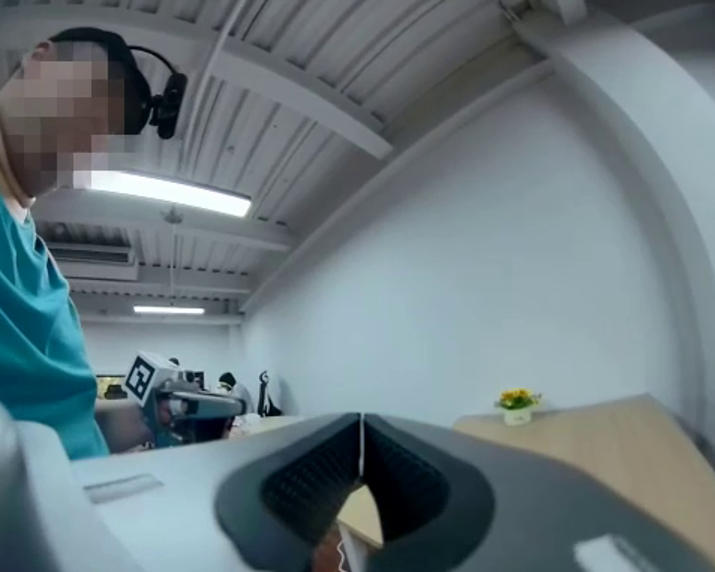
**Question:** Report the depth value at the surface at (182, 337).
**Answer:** 3.21 metres

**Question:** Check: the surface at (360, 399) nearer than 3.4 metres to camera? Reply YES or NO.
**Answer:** YES

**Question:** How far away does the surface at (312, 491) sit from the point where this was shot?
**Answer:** 0.06 metres

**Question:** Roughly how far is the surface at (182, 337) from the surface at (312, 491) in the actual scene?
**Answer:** 4.37 metres

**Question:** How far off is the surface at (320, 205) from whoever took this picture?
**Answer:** 2.05 metres

